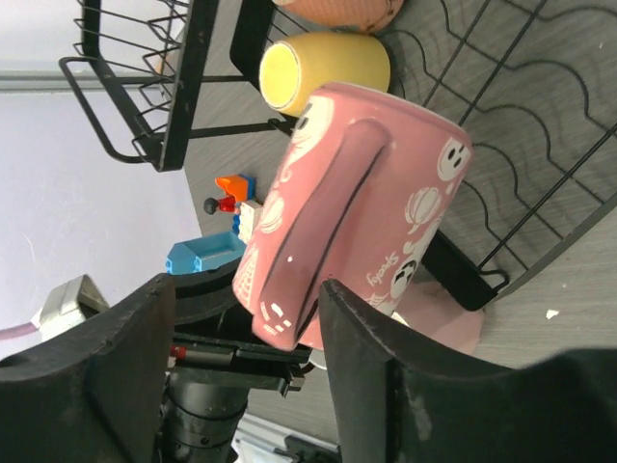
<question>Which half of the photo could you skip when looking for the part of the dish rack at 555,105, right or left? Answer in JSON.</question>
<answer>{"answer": "left"}</answer>
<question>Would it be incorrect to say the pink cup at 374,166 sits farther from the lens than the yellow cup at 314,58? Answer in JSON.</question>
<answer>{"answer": "yes"}</answer>
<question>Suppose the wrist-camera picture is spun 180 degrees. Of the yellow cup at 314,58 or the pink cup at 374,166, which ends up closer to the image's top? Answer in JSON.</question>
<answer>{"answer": "the pink cup"}</answer>
